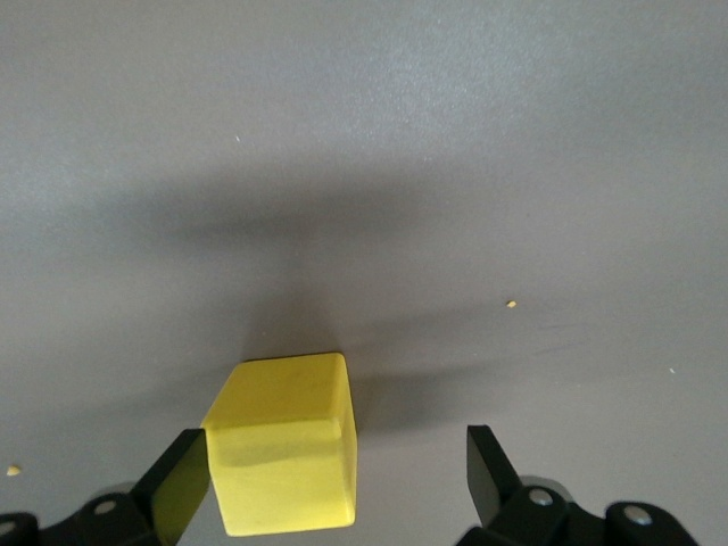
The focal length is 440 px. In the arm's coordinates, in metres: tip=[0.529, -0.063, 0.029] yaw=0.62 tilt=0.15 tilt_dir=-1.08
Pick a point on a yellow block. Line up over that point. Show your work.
Yellow block: pixel (290, 444)
Where the gripper would land: (337, 435)
Offset right in the image ~ -0.016 m
Offset up in the image ~ 0.004 m
Image right, in the arm's axes = (cos(yaw), sin(yaw)) = (cos(0.62), sin(0.62)) = (0.814, 0.581)
Image up, in the arm's axes = (-sin(yaw), cos(yaw)) = (-0.581, 0.814)
Move = offset right * image right + offset up * image up = -0.016 * (0.814, 0.581) + 0.004 * (-0.581, 0.814) = (-0.015, -0.006) m
Target = tip + move = (0.529, -0.063) + (-0.015, -0.006) = (0.514, -0.069) m
Distance to move = sqrt((-0.015)**2 + (-0.006)**2) = 0.016 m
Lined up before moving (within 0.02 m)? 0.016 < 0.02, so yes
